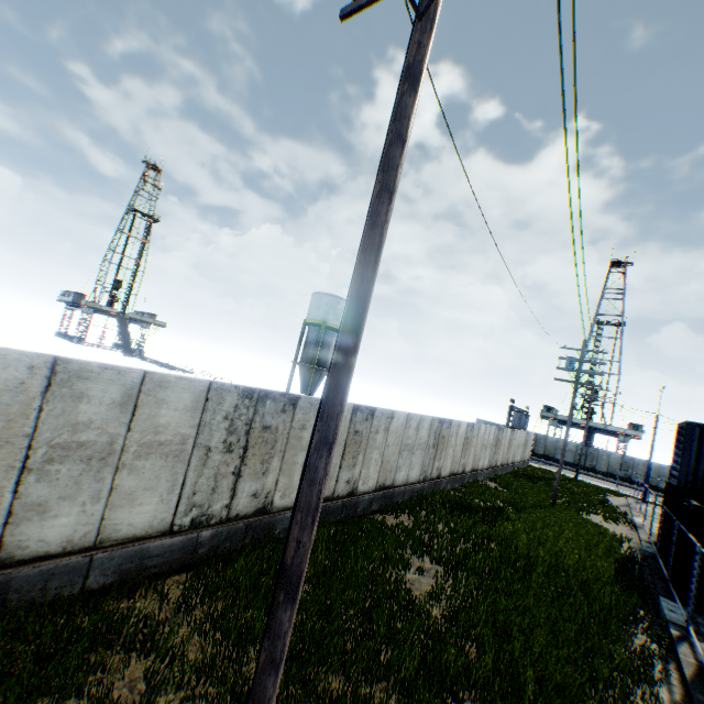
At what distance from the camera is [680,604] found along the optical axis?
426 inches

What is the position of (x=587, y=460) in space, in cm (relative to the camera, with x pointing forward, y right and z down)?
(4700, 3150, 1447)

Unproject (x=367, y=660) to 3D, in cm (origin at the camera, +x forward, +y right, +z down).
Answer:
(550, 25, 482)

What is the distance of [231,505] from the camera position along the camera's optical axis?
767 cm

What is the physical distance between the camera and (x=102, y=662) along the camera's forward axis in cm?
453

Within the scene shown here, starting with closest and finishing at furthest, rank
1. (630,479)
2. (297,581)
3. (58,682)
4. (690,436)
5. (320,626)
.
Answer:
(297,581) < (58,682) < (320,626) < (690,436) < (630,479)

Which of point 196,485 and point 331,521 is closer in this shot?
point 196,485

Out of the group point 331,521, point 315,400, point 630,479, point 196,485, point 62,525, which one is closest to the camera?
point 62,525

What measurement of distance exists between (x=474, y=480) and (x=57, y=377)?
21.8m

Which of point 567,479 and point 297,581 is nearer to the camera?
point 297,581

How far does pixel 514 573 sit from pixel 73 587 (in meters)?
10.3

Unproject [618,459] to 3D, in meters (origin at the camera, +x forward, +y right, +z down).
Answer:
(45.19, 34.24, 13.77)

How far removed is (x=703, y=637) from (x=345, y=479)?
10.0 metres

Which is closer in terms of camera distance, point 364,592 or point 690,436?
point 364,592

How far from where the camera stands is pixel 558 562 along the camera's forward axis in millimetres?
11008

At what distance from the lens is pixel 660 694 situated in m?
6.39

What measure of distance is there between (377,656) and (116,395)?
19.7 feet

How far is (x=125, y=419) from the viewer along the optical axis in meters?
5.77

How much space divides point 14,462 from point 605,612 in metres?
12.6

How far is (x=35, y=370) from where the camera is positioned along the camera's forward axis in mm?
4793

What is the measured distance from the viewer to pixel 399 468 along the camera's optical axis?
13.7 metres

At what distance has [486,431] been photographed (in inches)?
893

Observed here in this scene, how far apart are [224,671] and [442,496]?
13.5m
